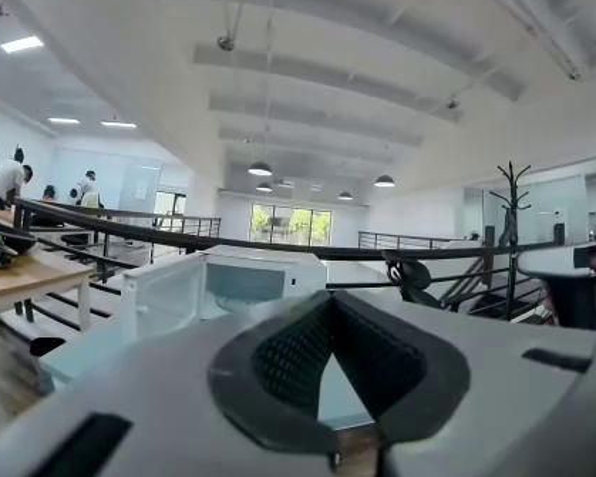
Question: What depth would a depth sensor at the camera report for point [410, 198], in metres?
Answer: 5.48 metres.

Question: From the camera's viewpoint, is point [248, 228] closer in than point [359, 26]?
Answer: No.

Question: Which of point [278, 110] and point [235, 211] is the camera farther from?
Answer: Point [235, 211].

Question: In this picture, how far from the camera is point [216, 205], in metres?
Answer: 6.14 metres.

